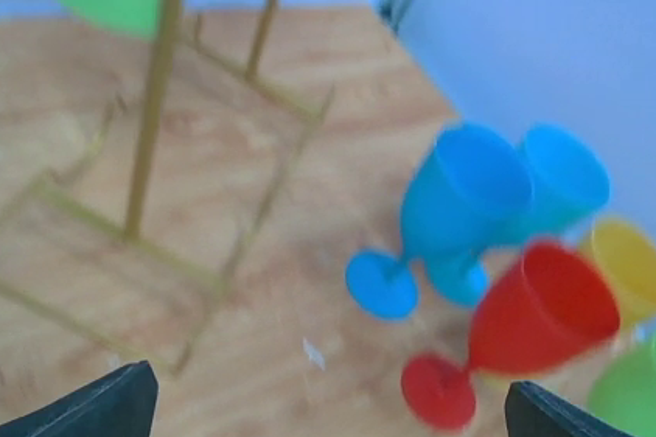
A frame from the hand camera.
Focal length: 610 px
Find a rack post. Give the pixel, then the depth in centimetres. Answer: [154, 104], 33.1 cm
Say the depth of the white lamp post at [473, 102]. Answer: No white lamp post in this image.
